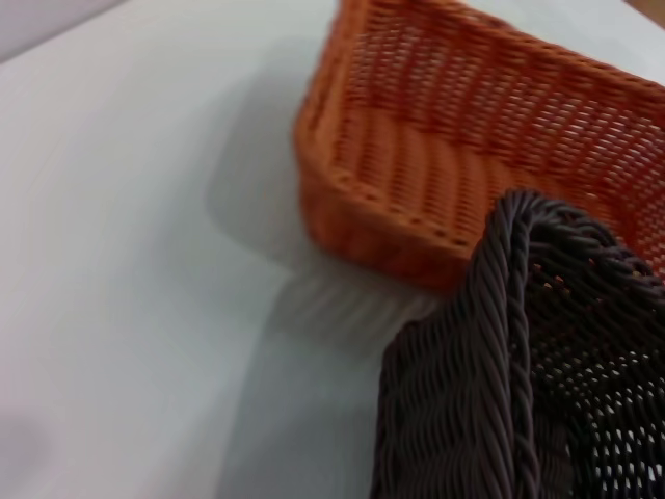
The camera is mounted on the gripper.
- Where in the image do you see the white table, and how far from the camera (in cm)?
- x=136, y=261, 37.3 centimeters
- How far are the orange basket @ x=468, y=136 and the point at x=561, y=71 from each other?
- approx. 8.5 centimeters
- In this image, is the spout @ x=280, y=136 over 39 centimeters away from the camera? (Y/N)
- No spout in view, so I can't say.
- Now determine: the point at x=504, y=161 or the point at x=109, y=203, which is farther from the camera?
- the point at x=504, y=161
